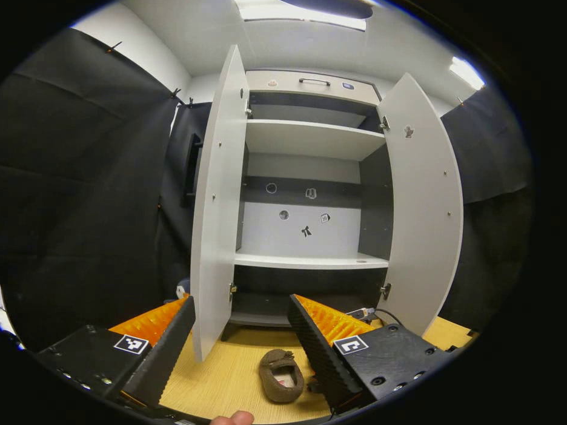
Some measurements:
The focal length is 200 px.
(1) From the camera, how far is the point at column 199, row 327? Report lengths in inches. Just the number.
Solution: 8.3
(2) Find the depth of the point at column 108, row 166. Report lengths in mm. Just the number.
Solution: 469
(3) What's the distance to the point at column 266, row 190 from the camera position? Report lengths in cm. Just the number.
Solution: 73.1
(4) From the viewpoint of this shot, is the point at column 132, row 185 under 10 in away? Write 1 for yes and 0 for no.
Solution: 0
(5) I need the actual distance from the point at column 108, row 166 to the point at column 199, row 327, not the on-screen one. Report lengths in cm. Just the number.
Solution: 69.2
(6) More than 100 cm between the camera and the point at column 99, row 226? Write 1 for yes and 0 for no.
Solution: 0
